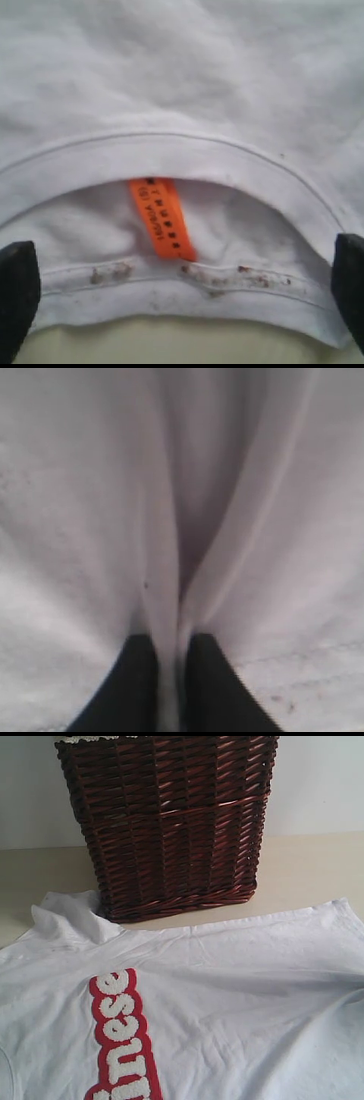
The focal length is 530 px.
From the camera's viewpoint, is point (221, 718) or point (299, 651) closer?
point (221, 718)

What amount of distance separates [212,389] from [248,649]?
60 mm

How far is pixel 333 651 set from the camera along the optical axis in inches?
5.07

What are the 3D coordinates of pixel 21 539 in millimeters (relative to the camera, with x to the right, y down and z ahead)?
(-35, -2, 116)

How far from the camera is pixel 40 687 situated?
0.125 meters

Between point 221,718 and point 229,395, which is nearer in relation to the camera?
point 221,718

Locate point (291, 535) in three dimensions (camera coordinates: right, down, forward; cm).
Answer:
(2.4, -0.3, 11.9)

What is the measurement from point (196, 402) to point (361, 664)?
0.238ft

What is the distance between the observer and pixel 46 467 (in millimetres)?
112

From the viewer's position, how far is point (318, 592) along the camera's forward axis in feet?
0.402

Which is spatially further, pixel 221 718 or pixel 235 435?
pixel 235 435

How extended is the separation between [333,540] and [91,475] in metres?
0.056

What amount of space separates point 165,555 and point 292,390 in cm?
4.4

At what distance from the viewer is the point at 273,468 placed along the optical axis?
11.4 centimetres

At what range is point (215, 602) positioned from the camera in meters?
0.121

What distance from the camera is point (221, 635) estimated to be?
124mm

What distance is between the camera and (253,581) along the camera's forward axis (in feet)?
0.395

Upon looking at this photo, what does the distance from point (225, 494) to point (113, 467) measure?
25 millimetres

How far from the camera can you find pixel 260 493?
115mm

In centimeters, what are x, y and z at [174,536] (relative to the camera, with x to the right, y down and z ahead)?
(-0.2, -0.3, 11.8)
